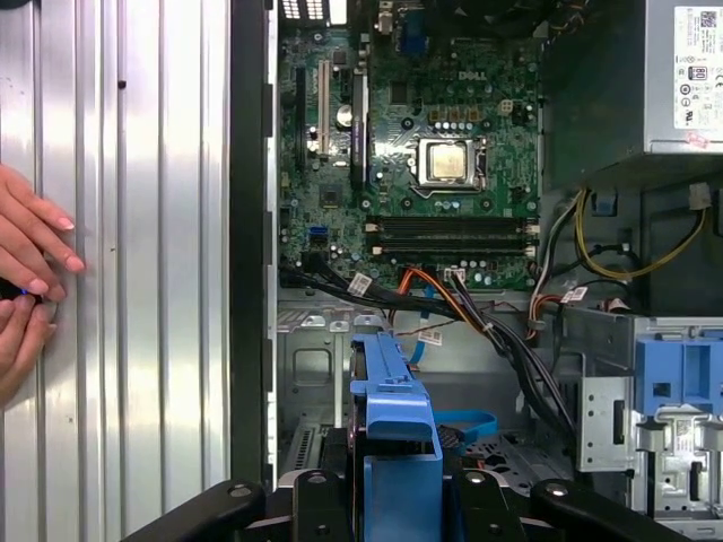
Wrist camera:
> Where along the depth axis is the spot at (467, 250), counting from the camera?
~16.5 in
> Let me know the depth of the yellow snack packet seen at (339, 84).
no yellow snack packet in view
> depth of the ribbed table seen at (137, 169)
~17.2 in
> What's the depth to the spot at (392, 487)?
~4.6 in
